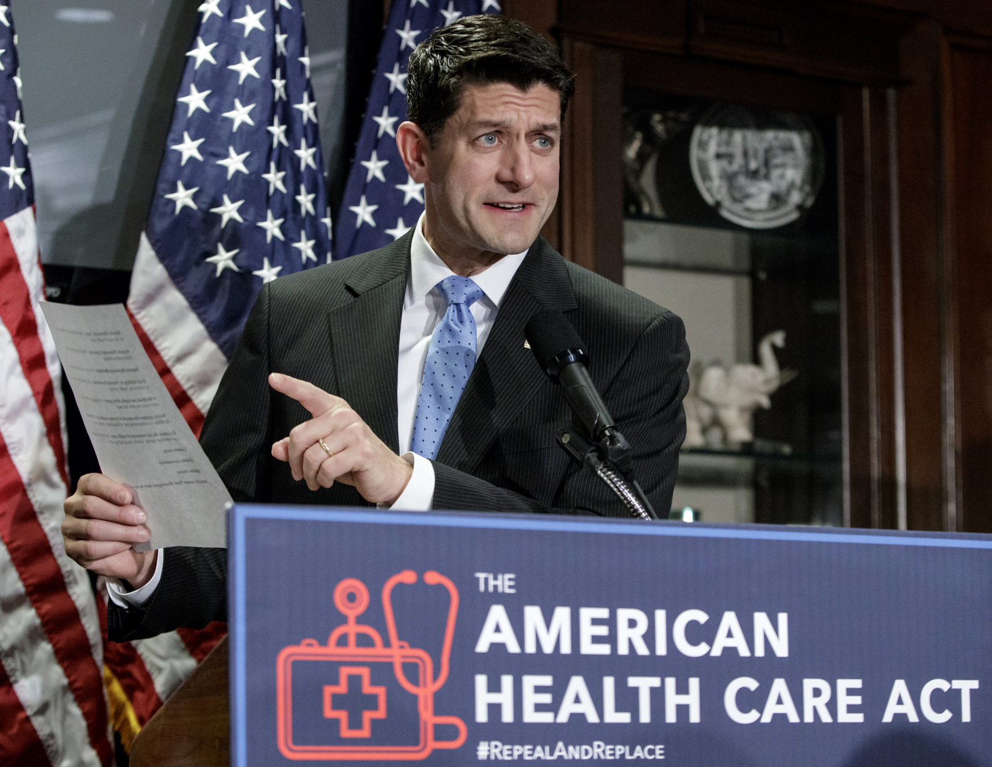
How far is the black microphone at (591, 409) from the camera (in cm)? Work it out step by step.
Edge pixels: (541, 310), (635, 517)
Actual span parallel to the image plane ≈ 23.0 cm
Span in the image = √((635 - 541)² + (517 - 310)²) = 227 px
Focal length ≈ 2260 px
Depth = focal length × actual span / span in the image = 2260 × 23.0 / 227 = 229.0 cm
